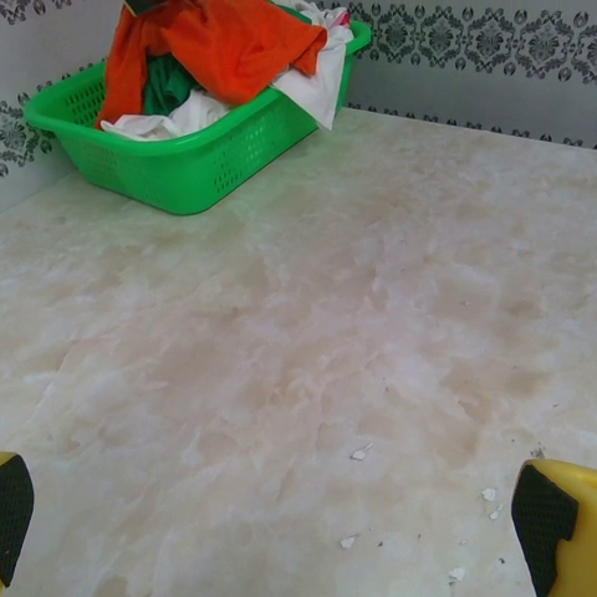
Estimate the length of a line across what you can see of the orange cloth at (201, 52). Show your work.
Actual span ≈ 22.7 cm
Edges: (106, 66), (326, 36)
Apparent span = √((326 - 106)² + (66 - 36)²) = 222 px
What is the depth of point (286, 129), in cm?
53.9
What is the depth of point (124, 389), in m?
0.348
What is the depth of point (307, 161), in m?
0.559
